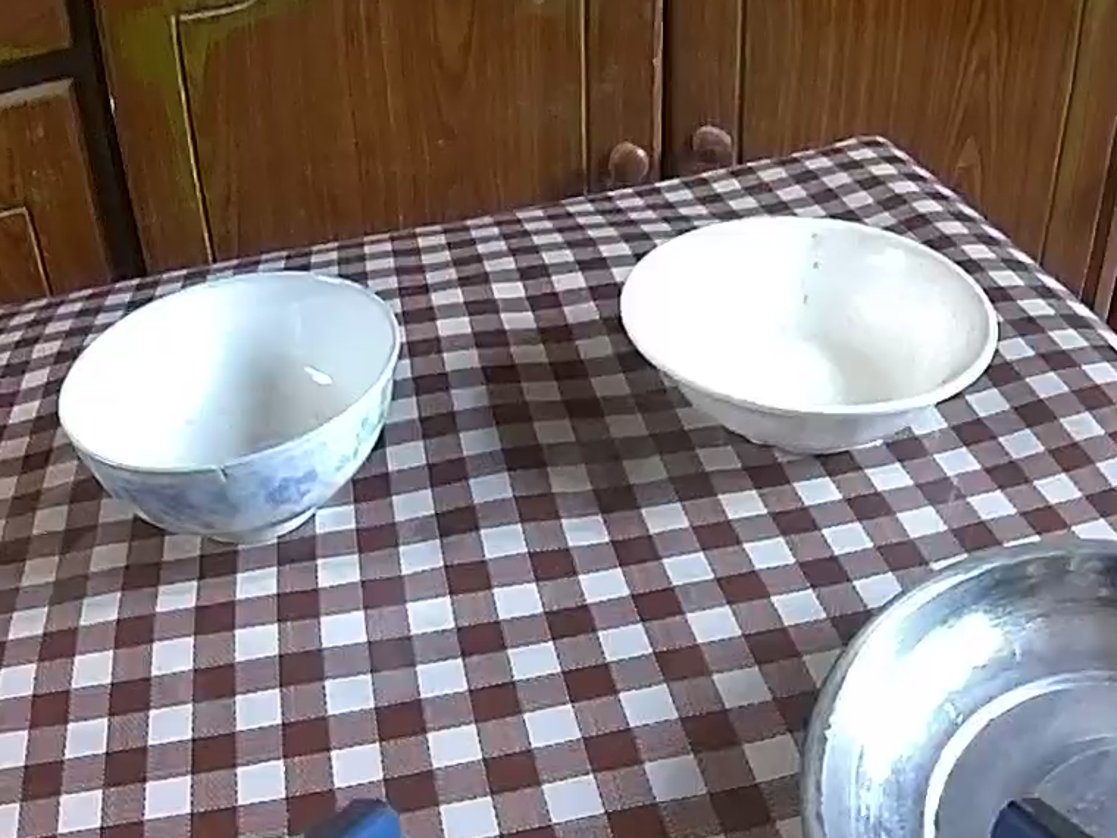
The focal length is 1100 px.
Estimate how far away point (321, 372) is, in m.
0.403
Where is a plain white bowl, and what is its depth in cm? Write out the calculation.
Position in the image: (816, 335)
Endpoints: (629, 334), (995, 334)
Size in the image = 995 - 629 = 366 px
True size: about 14.6 cm
Depth = focal length * true size / size in the image = 1100 * 14.6 / 366 = 43.9 cm
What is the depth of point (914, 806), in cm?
30.1
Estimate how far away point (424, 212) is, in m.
0.699
